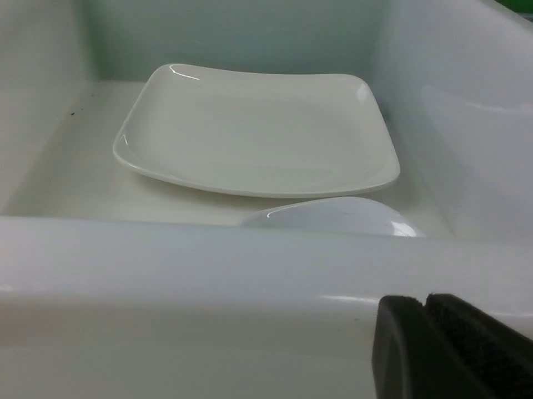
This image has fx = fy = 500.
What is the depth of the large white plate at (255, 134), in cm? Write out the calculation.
Actual size ≈ 23.7 cm
Opposite edges: (123, 124), (390, 141)
Apparent size = √((390 − 123)² + (141 − 124)²) = 268 px
Depth = focal length × actual size / apparent size = 500 × 23.7 / 268 = 44.2 cm
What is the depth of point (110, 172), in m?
0.422
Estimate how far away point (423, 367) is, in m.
0.089
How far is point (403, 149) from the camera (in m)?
0.465
